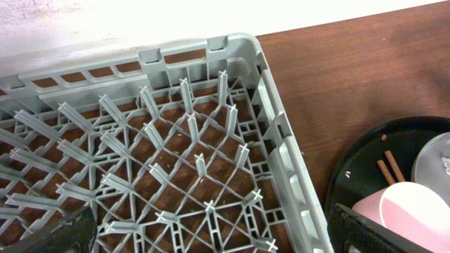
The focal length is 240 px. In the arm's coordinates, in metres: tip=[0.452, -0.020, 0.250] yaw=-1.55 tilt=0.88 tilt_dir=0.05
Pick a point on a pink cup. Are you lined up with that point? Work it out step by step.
Pink cup: at (404, 207)
Going straight down, the gripper lands at: (217, 234)
Offset right in the image: about 0.209 m
Offset up in the image: about 0.026 m
Image right, in the arm's axes = (cos(yaw), sin(yaw)) = (cos(-1.55), sin(-1.55)) = (0.021, -1.000)
Image up, in the arm's axes = (-sin(yaw), cos(yaw)) = (1.000, 0.021)
Move = offset right * image right + offset up * image up = 0.209 * (0.021, -1.000) + 0.026 * (1.000, 0.021) = (0.030, -0.208) m
Target = tip + move = (0.452, -0.020) + (0.030, -0.208) = (0.482, -0.228) m
Length of the move = sqrt(0.030^2 + (-0.208)^2) = 0.210 m
Lined up (within 0.02 m)? 0.210 >= 0.02, so no
